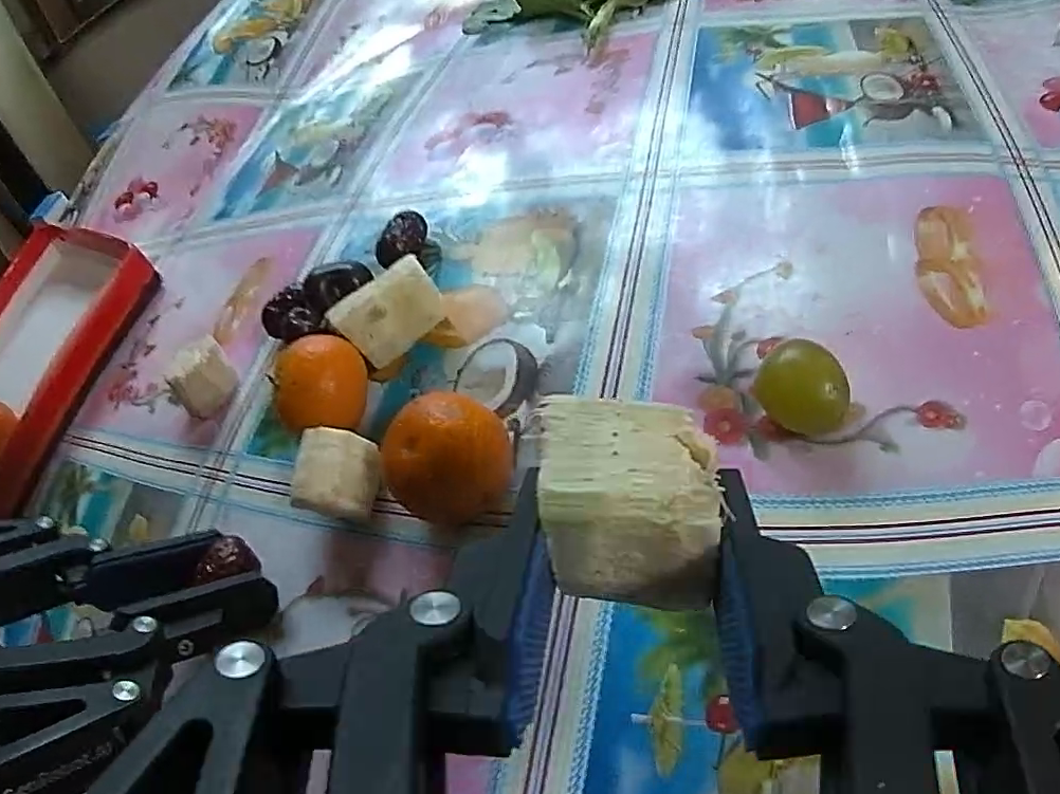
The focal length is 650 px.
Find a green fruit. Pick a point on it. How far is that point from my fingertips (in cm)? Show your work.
Where the fingertips would meet: pixel (634, 505), depth ~ 12.9 cm
Green fruit: pixel (803, 390), depth ~ 16.1 cm
Forward = object depth - fingertip depth = 16.1 - 12.9 = 3.2 cm
Right of the fingertips ~ 4.3 cm
Down from the fingertips ~ -2.0 cm
Distance = sqrt(forward**2 + right**2 + down**2) = sqrt(3.2**2 + 4.3**2 + (-2.0)**2) = 5.7 cm
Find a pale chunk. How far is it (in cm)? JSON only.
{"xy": [626, 491], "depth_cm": 10.7}
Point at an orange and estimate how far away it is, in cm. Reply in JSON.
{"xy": [444, 443], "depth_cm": 15.8}
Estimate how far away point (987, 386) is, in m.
0.164
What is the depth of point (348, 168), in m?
0.320
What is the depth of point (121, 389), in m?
0.255
